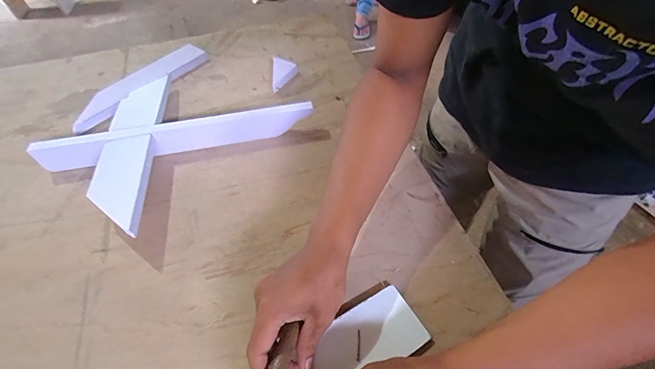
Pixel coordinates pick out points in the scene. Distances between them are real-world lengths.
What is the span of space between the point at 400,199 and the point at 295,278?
0.22 metres

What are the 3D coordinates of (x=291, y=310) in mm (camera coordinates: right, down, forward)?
(-34, 121, 314)

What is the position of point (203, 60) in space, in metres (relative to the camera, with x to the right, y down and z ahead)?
(-0.272, -0.272, 0.719)

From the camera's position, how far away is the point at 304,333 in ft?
1.08

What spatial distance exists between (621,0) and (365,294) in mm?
341

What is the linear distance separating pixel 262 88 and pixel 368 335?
0.49 metres

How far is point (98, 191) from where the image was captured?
0.44 metres

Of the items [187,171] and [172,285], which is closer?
[172,285]

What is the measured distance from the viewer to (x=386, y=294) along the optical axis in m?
0.39

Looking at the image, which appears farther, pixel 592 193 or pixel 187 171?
pixel 187 171

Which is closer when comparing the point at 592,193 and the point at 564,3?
the point at 564,3

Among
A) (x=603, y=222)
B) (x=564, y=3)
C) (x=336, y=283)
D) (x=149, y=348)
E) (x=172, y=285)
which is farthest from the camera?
(x=603, y=222)

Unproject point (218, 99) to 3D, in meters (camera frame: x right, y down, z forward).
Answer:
(-0.215, -0.167, 0.643)

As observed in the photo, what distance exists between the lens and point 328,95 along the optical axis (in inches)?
25.09

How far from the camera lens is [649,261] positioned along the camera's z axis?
10.87 inches

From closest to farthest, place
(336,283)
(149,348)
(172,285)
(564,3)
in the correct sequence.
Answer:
(564,3), (336,283), (149,348), (172,285)

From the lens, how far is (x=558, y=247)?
1.630 ft

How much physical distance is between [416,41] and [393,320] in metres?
0.31

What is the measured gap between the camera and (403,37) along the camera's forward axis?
361mm

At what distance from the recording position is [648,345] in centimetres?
25.7

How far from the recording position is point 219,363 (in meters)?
0.36

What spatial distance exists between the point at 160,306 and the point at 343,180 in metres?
0.27

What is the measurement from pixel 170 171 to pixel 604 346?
1.859 ft
